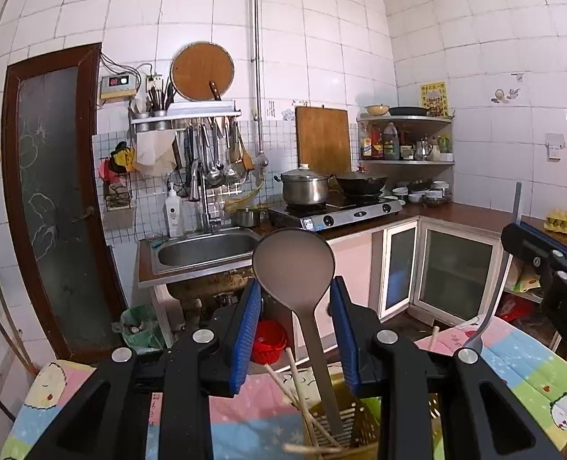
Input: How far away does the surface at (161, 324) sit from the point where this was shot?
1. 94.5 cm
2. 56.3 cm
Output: 1. 94.5 cm
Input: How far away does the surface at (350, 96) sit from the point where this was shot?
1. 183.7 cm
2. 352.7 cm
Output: 1. 183.7 cm
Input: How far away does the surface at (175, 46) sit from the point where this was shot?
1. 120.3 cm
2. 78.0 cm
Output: 1. 120.3 cm
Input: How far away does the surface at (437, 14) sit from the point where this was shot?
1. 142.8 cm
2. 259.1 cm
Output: 1. 142.8 cm
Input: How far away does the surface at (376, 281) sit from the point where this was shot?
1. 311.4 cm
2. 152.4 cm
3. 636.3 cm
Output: 2. 152.4 cm
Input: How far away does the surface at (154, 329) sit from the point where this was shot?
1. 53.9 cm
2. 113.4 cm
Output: 2. 113.4 cm
